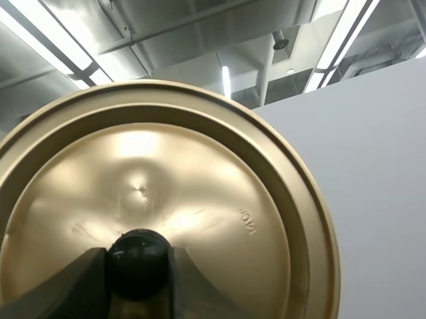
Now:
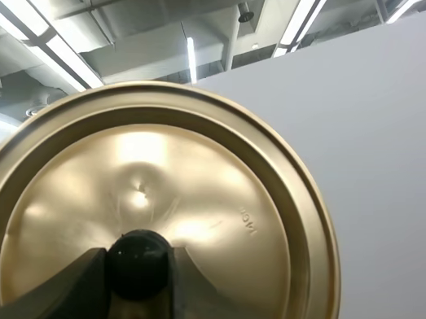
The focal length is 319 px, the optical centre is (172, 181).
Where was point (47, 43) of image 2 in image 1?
[90, 76]
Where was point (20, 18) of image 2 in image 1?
[67, 55]
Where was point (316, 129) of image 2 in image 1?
[362, 159]
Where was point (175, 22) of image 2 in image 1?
[210, 52]
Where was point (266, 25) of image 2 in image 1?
[301, 51]
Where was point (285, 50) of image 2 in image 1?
[322, 74]
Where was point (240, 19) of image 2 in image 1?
[275, 47]
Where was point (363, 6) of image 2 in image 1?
[404, 27]
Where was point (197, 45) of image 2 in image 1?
[232, 73]
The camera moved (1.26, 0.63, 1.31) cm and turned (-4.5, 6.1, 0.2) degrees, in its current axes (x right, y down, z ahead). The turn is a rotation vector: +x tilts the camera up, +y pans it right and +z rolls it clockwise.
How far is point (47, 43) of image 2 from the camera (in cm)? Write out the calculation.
In image 1: (90, 76)
Lens distortion: small
Corrected for the turn = (90, 76) rotated by (4.5, -6.1, -0.2) degrees = (49, 44)
Parallax in x = 49 - 47 = 2 px, too small to triangulate
Estimated depth ≈ 198.2 cm
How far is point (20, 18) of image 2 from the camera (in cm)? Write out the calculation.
In image 1: (67, 55)
Lens distortion: small
Corrected for the turn = (67, 55) rotated by (4.5, -6.1, -0.2) degrees = (23, 19)
Parallax in x = 23 - 20 = 3 px, too small to triangulate
Estimated depth ≈ 168.9 cm
